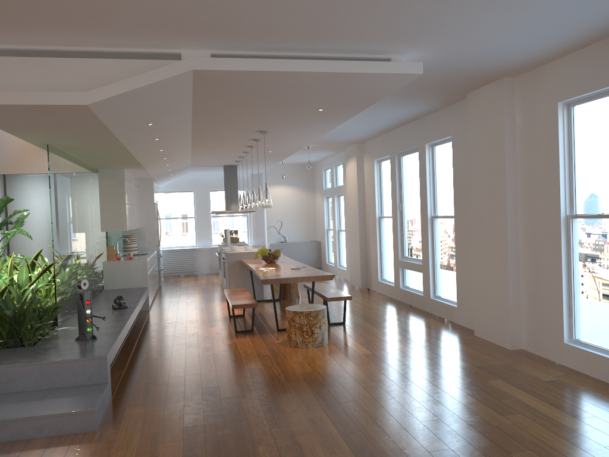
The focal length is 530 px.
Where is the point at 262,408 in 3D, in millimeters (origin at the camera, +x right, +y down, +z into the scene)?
(-314, 1349, 3955)

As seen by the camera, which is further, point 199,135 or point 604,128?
point 199,135

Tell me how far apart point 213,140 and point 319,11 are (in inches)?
172

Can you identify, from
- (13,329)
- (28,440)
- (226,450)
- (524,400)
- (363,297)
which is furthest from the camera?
(363,297)

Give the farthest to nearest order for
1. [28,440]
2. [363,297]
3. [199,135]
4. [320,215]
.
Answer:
[320,215]
[363,297]
[199,135]
[28,440]

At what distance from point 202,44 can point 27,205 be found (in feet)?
20.4

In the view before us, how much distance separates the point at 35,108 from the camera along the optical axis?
374 cm

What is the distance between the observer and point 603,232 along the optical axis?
429 centimetres

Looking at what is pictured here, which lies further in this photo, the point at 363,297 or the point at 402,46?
the point at 363,297

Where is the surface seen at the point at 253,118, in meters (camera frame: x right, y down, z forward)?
(-0.57, -1.22, 5.88)

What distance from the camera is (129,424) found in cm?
375

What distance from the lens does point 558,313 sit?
4752mm

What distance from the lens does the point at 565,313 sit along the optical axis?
15.4 feet

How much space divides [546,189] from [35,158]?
764 cm

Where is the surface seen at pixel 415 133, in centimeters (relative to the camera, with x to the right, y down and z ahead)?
(159, -136, 754)

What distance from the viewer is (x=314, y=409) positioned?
3.90 meters

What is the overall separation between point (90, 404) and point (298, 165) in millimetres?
10319

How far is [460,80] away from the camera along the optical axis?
5.25 metres

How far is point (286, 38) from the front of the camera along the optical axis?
379cm

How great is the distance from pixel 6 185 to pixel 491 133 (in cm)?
749

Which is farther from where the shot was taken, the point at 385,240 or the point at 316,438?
the point at 385,240

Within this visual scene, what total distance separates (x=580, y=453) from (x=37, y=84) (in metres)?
4.25

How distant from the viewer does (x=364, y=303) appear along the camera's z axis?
8.30 meters
